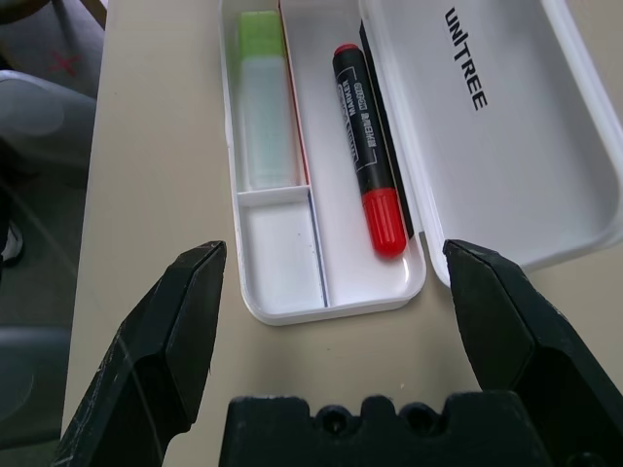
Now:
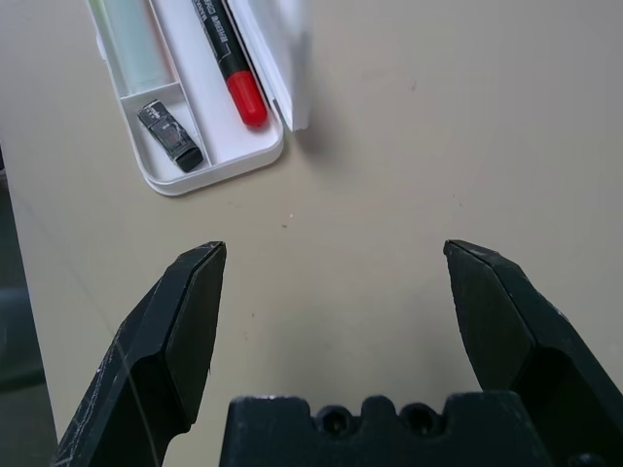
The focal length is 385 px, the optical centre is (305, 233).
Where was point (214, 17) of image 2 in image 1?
[364, 114]
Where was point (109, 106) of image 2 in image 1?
[222, 197]
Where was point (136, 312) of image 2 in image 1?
on the gripper
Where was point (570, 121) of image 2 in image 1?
out of view
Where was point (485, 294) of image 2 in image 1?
on the gripper
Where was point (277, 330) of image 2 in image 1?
out of view
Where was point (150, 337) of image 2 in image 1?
on the gripper
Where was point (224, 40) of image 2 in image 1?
[371, 145]
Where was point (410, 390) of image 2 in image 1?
out of view
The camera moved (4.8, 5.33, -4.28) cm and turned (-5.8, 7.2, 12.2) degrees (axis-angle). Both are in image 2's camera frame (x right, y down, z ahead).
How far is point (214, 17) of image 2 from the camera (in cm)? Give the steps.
Same point in image 1: (364, 114)
Lens distortion: small
Without the rotation = (364, 114) rotated by (5.8, -7.2, -12.2) degrees = (285, 66)
Shift in x = 285 - 214 = 71 px
Pixels from centre = 285 - 305 = -20 px
Depth = (focal length × move right - pixels from centre × move ahead) / shift = (385 × 4.8 - (-20) × (-4.28)) / 71 = (1848 - 85.6) / 71 = 1762.4 / 71 = 24.8 cm
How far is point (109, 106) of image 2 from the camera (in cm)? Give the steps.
Same point in image 1: (222, 197)
Lens distortion: small
Without the rotation = (222, 197) rotated by (5.8, -7.2, -12.2) degrees = (158, 180)
Shift in y = 180 - 106 = 74 px
Pixels from centre = 180 - 233 = -53 px
Depth = (focal length × move down - pixels from centre × move ahead) / shift = (385 × 5.33 - (-53) × (-4.28)) / 74 = (2052.05 - 226.84) / 74 = 1825.21 / 74 = 24.7 cm
